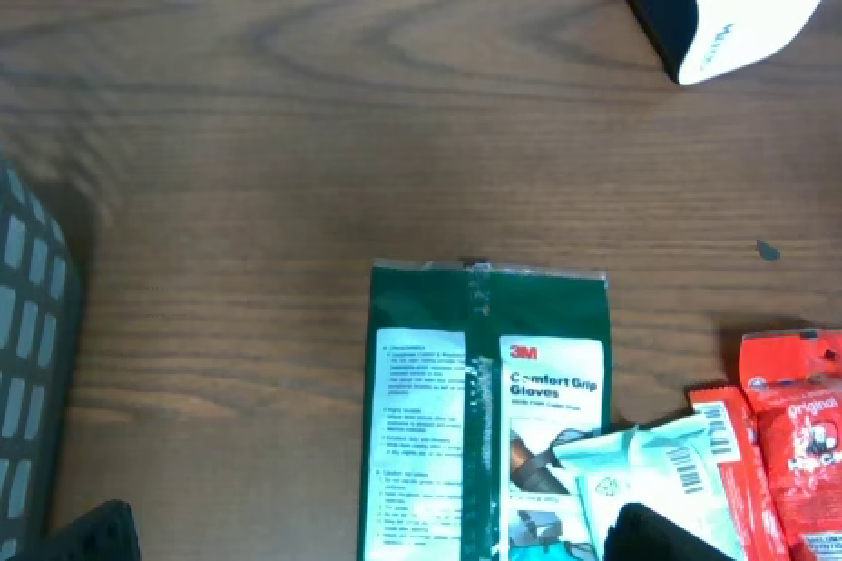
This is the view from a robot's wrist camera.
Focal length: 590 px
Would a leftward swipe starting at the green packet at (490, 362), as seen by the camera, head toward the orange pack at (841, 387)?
no
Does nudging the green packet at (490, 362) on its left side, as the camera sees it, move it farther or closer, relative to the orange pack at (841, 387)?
closer
